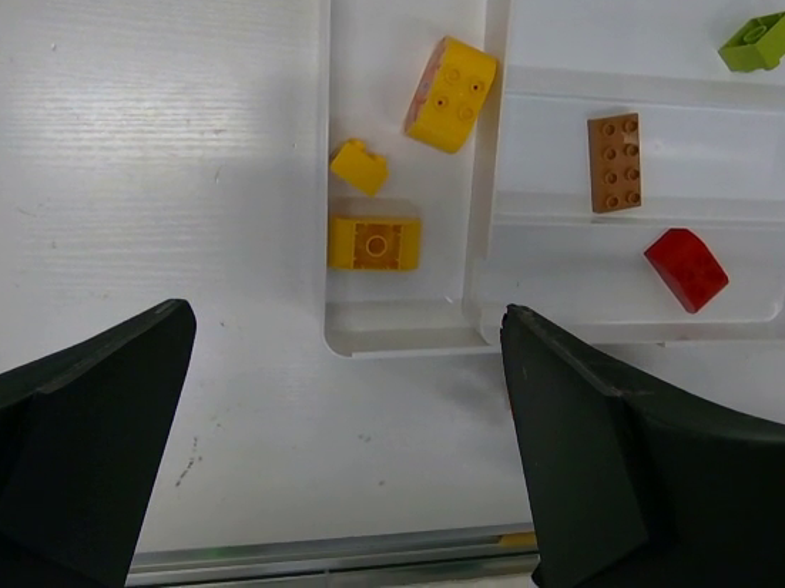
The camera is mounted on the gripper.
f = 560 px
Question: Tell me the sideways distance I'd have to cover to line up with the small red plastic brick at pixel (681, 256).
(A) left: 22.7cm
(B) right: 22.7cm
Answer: B

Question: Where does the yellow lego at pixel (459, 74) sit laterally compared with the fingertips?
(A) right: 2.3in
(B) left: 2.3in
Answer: A

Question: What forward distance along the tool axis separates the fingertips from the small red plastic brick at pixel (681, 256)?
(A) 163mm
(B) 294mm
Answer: A

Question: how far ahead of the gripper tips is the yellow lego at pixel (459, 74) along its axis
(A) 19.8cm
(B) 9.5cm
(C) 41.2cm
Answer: A

